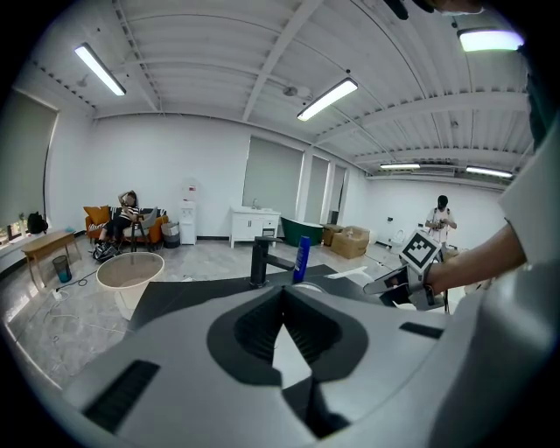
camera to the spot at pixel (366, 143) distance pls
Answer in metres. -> 2.72
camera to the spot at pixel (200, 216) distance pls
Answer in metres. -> 2.52
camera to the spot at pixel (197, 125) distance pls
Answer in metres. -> 2.08
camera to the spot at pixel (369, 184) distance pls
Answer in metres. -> 4.59
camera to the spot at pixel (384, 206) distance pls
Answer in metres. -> 4.08
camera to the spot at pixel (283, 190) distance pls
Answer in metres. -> 3.30
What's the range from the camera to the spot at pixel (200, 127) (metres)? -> 2.12
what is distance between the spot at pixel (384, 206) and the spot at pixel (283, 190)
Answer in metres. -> 3.82
